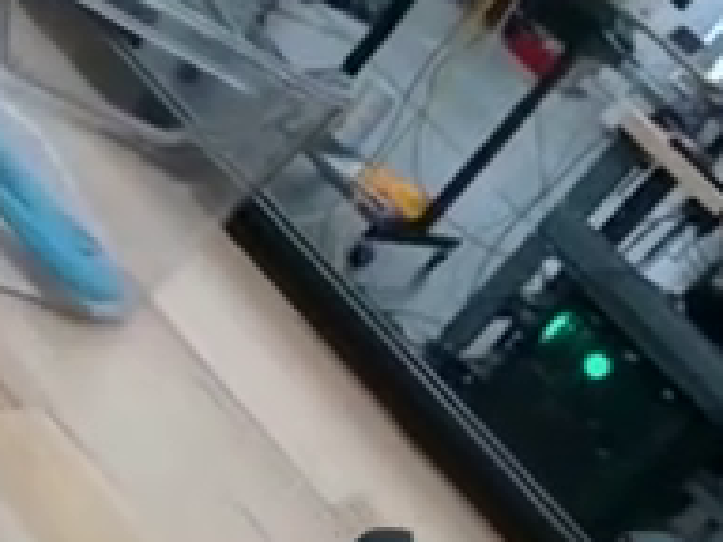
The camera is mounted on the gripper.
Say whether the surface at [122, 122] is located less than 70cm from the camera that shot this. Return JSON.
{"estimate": true}
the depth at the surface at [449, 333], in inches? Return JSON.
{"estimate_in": 131.8}
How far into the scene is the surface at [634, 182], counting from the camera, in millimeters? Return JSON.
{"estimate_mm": 3259}
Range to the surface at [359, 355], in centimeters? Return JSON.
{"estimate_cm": 51.8}
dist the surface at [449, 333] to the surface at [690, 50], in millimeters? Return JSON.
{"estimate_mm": 1045}
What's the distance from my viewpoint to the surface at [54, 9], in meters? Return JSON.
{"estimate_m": 0.319}
